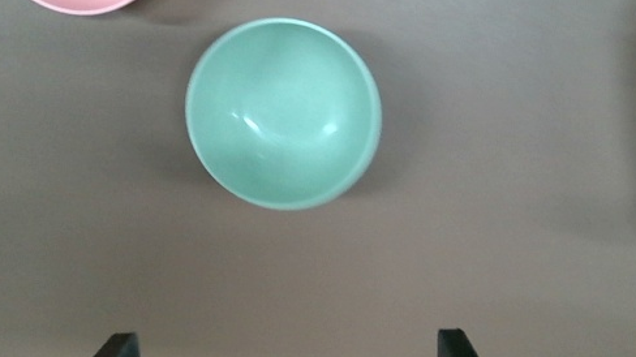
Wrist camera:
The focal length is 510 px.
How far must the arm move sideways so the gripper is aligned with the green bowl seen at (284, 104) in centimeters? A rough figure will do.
Left 2 cm.
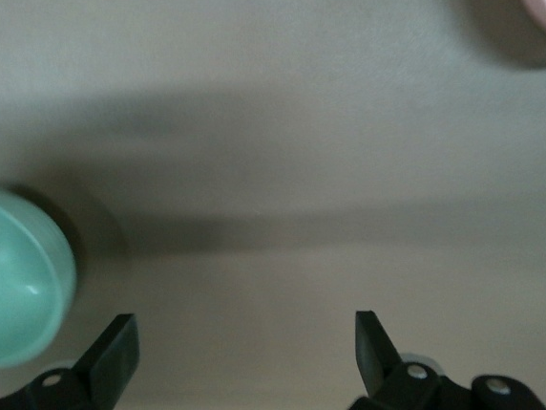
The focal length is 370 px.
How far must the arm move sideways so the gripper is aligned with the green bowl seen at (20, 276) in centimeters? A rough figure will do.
Left 18 cm.
